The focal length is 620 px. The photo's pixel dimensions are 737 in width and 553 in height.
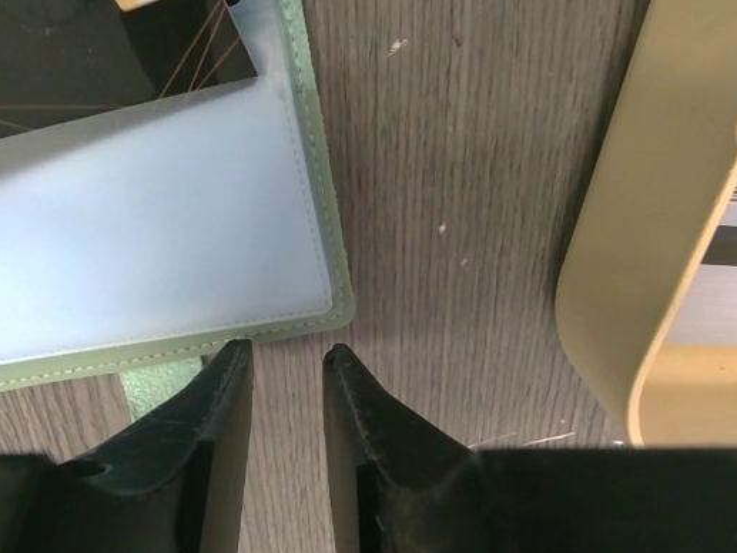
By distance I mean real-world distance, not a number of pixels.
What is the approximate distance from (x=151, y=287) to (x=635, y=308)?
0.103 metres

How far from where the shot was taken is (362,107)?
0.436ft

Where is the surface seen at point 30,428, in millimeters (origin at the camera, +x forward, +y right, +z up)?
(157, -91, -41)

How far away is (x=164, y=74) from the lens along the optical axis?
109 mm

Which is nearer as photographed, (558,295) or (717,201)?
(717,201)

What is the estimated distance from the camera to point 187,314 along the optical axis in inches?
5.64

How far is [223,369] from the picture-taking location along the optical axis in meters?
0.118

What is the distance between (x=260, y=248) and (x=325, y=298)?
0.021m

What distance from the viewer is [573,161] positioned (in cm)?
15.0

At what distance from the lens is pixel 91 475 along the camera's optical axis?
6.5 cm

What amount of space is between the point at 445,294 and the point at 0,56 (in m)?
0.112

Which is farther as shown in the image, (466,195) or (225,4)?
(466,195)

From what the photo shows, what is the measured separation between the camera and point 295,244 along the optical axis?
141mm

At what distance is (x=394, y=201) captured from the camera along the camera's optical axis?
0.145 m

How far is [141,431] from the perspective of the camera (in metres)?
0.086

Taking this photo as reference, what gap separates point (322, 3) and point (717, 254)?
0.096 metres

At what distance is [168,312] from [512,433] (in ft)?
0.365

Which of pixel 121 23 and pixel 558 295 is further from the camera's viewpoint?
pixel 558 295

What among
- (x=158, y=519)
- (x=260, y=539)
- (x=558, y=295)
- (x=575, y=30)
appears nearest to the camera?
(x=158, y=519)

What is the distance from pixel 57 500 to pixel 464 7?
0.120 meters

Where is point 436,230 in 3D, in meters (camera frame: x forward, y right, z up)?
(0.152, 0.016, 0.011)

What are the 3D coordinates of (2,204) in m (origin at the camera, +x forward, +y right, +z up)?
(0.120, -0.076, 0.015)

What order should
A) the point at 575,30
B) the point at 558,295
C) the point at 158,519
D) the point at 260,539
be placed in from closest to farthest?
the point at 158,519
the point at 575,30
the point at 558,295
the point at 260,539
